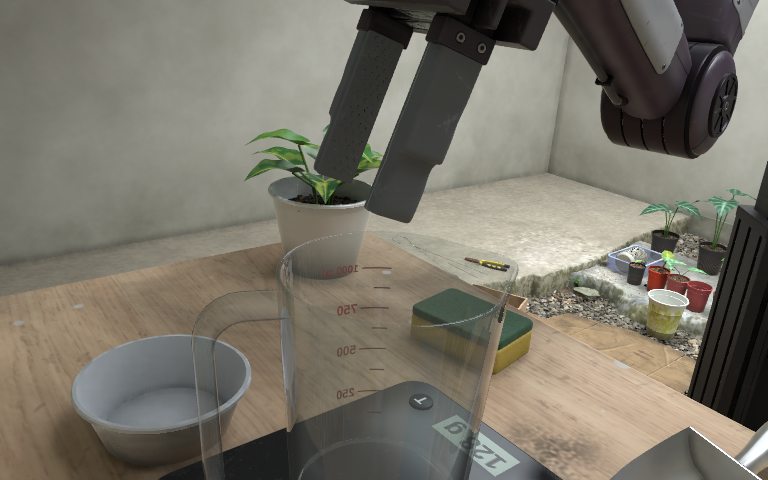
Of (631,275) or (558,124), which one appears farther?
(558,124)

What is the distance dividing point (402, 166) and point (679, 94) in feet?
1.103

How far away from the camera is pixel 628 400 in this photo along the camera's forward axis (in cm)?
52.7

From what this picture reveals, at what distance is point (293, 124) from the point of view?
312.8 centimetres

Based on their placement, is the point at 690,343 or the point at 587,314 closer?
the point at 690,343

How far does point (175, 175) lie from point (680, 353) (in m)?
2.183

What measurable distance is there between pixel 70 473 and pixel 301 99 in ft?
9.289

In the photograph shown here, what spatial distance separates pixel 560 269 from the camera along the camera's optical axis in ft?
9.399

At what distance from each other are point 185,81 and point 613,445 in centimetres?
261.5

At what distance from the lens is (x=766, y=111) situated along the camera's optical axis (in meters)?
3.323

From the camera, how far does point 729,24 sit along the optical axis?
533 mm

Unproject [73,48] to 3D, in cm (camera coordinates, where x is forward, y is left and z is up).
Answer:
(243.9, 117.2, 72.3)

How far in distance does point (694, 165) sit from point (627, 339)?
1663mm

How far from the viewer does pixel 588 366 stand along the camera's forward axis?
0.573m

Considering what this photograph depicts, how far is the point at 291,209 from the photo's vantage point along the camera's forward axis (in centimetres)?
67.0

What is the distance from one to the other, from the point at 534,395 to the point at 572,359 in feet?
0.252

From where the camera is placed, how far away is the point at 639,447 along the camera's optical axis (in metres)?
0.471

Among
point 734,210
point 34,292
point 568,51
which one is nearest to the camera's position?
point 34,292

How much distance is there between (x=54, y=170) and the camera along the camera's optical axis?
2.535 m

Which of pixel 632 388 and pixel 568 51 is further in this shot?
pixel 568 51

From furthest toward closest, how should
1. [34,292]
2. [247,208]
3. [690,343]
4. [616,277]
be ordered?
[247,208] → [616,277] → [690,343] → [34,292]

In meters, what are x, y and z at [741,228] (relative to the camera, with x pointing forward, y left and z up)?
(0.936, -0.518, 0.017)

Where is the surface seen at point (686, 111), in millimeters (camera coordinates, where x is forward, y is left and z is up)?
(506, -237, 101)
